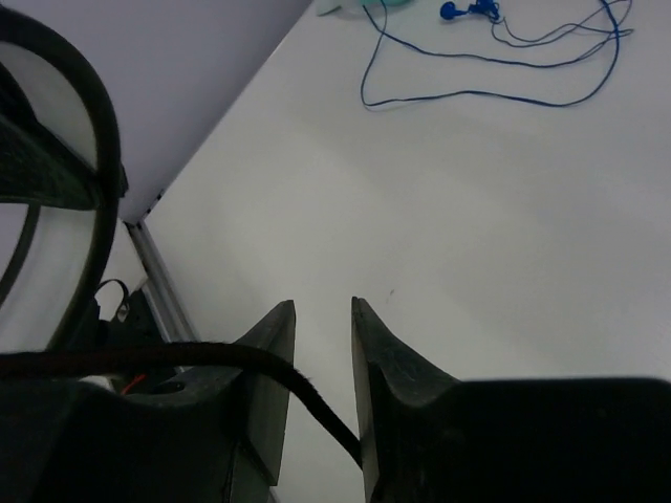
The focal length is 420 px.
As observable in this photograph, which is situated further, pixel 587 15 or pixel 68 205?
pixel 587 15

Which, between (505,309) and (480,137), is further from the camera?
(480,137)

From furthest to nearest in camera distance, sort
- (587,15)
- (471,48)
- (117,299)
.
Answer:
(117,299) → (471,48) → (587,15)

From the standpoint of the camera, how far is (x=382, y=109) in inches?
17.45

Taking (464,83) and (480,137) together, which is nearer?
(480,137)

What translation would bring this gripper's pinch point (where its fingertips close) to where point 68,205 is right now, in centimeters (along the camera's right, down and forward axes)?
(-9.8, -3.8, 0.8)

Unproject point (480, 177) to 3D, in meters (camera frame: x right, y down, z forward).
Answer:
(0.120, -0.064, 0.346)

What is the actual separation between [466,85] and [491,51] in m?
0.039

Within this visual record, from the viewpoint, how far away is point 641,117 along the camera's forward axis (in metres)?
0.290

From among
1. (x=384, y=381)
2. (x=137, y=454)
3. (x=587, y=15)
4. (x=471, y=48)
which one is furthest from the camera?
(x=471, y=48)

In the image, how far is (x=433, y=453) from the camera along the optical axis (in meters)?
0.041

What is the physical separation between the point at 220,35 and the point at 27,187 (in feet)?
1.856

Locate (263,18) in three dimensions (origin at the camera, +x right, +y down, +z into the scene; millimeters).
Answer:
(-116, -372, 646)

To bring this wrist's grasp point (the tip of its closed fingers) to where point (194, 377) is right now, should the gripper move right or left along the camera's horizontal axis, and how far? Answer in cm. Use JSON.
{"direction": "left", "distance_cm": 2.3}

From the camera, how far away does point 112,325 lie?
47.9 centimetres

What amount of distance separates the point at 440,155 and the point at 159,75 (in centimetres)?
46.6

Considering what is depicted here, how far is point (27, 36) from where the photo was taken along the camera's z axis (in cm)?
10.4

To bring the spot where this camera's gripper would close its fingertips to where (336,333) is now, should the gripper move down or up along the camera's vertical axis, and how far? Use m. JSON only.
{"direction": "down", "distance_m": 0.051}

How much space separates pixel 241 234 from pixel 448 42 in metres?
0.310

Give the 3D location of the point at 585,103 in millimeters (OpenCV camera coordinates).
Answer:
(192, -117, 317)

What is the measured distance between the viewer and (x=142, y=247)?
627mm

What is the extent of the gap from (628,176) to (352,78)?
0.319 m

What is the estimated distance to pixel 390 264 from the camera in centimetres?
36.4

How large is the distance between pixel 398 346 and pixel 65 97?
126mm

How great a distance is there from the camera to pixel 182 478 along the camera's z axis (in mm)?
53

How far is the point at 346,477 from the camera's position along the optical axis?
1.030 ft

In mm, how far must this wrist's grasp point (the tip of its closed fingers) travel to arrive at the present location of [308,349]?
241
